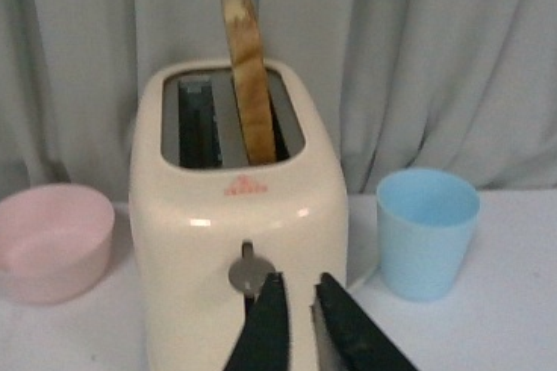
1. Looking at the light blue cup, how wide is it? No need to be exact. Don't use digits.
Seven centimetres.
2. What's the distance between the light blue cup at <427, 206> and the toaster at <209, 211>? No need to be exact. Don't use digits.
Twenty-four centimetres.
3. Looking at this picture, how long is the light blue cup? No need to be exact. Don't use digits.
Ten centimetres.
